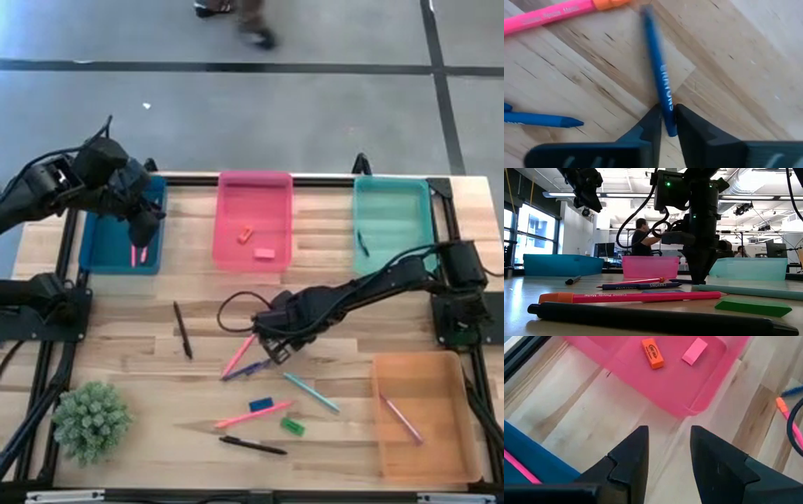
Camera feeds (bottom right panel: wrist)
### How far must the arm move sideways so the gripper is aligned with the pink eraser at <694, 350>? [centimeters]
right by 5.9 centimeters

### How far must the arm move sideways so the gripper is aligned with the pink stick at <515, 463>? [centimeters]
left by 18.1 centimeters

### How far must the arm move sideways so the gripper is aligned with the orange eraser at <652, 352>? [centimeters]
left by 1.1 centimeters

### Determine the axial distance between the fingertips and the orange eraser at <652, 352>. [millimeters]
278 millimeters

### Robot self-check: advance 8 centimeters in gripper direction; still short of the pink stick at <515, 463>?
yes

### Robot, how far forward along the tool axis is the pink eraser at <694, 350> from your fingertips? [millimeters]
297 millimeters

